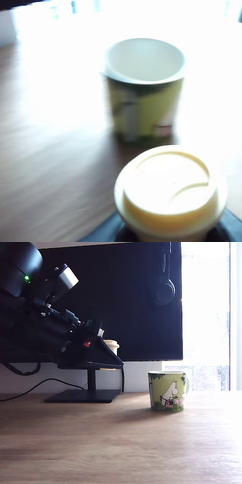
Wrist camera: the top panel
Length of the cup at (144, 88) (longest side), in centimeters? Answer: 10.0 cm
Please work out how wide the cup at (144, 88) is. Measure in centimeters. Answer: 6.3 cm
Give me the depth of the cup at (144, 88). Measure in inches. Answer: 9.4 in
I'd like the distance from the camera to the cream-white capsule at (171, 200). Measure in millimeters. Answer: 88 mm
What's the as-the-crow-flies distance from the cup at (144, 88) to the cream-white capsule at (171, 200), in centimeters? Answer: 16.2 cm
